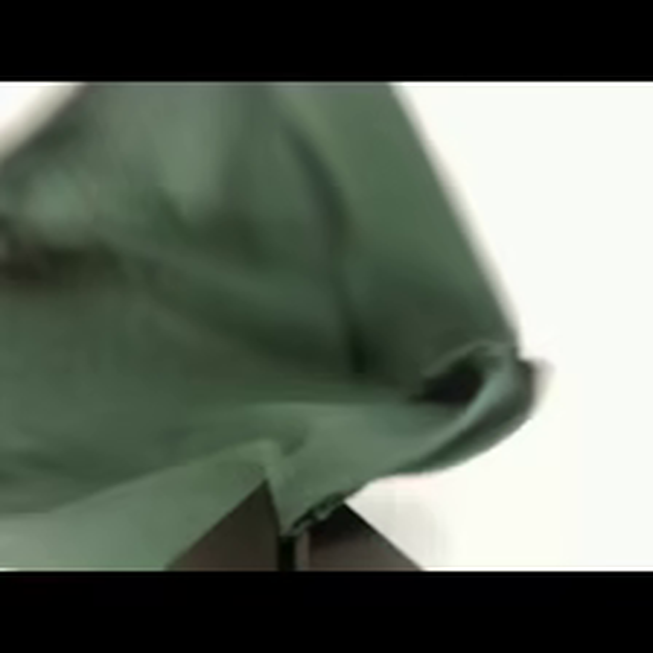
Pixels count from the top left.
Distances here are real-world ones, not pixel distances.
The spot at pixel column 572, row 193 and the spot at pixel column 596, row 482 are 140 mm apart.
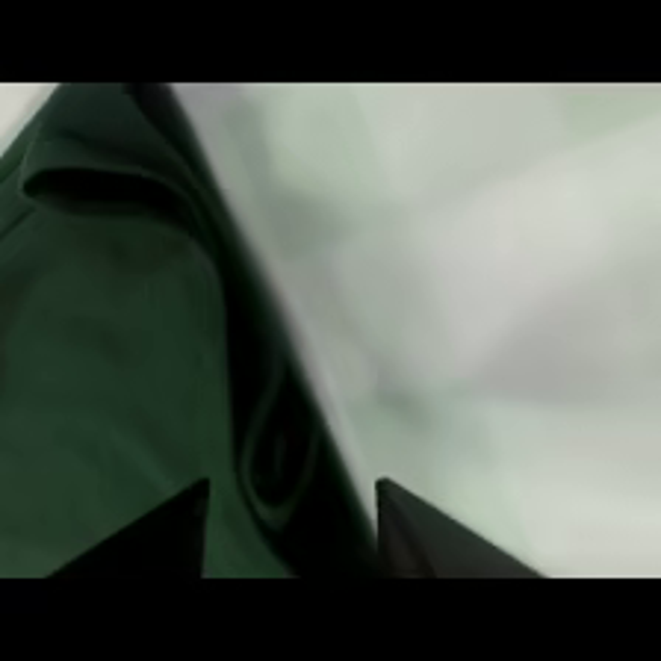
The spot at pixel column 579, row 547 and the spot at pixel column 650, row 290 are 74 mm apart.
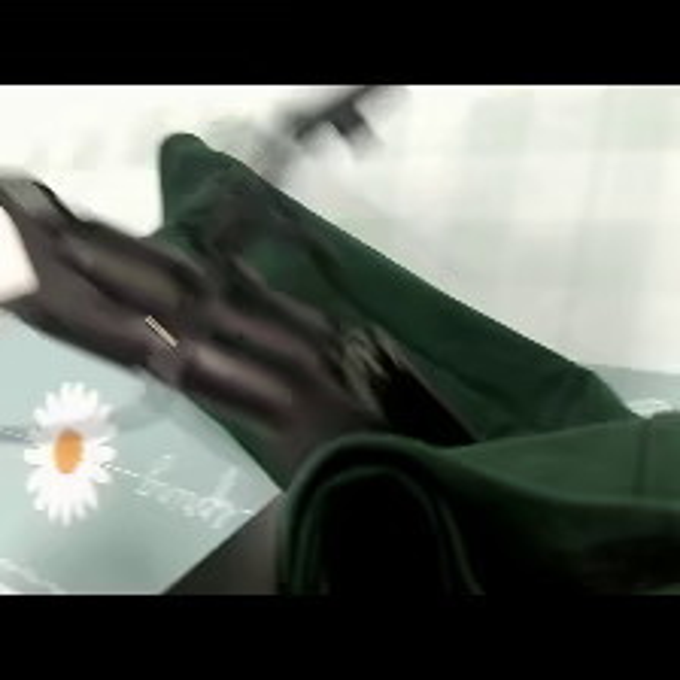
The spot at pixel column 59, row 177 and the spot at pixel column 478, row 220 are 447 mm apart.
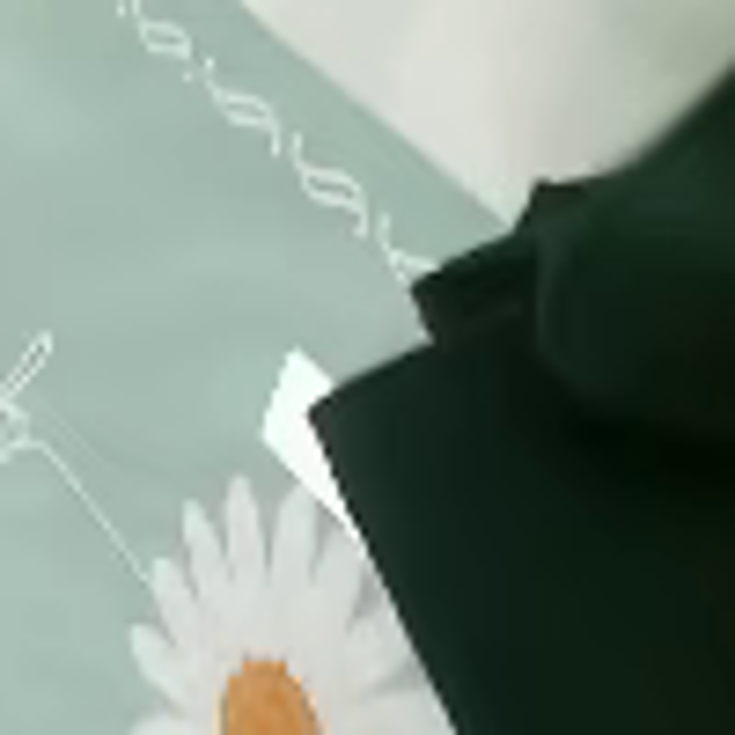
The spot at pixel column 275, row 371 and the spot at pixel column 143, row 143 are 77 mm apart.
